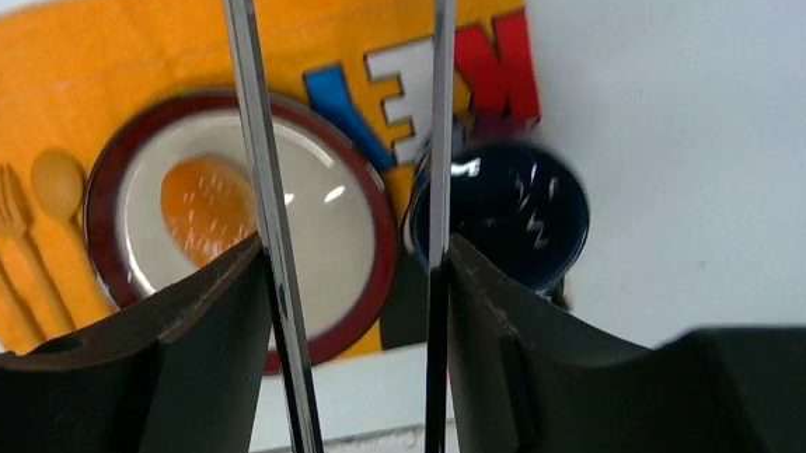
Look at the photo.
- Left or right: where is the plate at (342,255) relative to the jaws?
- Left
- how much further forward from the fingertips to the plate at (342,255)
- 11.1 centimetres
